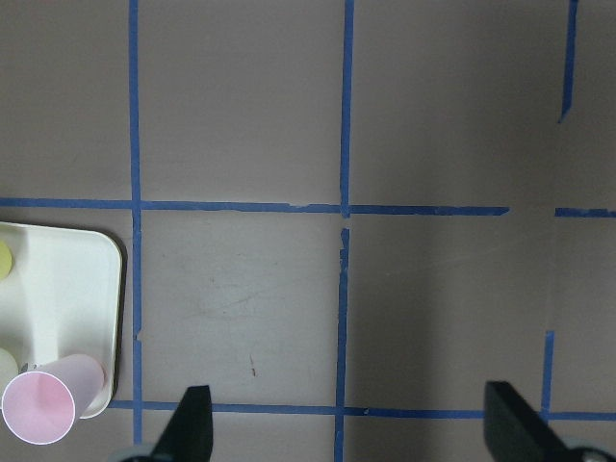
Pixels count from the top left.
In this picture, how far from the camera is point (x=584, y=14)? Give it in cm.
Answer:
~48.8 cm
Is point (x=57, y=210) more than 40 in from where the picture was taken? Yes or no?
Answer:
no
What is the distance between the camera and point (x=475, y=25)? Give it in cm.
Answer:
~49.0 cm
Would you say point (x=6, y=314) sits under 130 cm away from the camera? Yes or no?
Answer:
yes
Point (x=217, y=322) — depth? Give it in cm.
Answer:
~52.3 cm
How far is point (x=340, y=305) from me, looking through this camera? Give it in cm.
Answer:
~51.9 cm
